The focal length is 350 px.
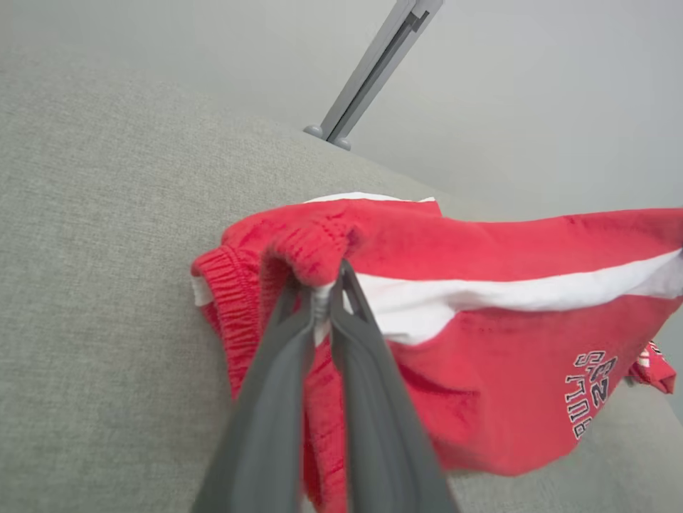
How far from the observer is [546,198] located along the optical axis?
95.0cm

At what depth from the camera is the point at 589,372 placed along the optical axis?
24.1 centimetres

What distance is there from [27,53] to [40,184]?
0.145 meters

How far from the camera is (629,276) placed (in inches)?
8.33

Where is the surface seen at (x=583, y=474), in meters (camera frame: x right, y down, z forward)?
(0.193, 0.174, 0.282)

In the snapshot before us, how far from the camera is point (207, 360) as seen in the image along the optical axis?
6.86 inches

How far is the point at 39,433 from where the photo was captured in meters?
0.125

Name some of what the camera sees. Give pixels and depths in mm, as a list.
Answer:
- garment [487,343]: 191 mm

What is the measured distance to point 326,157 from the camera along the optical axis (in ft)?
1.214

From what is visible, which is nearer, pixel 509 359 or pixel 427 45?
pixel 509 359

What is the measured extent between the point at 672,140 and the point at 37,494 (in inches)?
48.39

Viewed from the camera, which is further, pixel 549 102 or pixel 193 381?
pixel 549 102

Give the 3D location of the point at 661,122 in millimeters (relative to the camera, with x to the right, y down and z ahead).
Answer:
(745, -311, 798)

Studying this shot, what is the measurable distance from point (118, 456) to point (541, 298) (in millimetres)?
199

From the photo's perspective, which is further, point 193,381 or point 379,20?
point 379,20

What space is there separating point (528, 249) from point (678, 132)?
0.999 meters

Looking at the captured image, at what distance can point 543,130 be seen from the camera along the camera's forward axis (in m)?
0.777

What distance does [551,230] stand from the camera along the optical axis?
0.211 meters
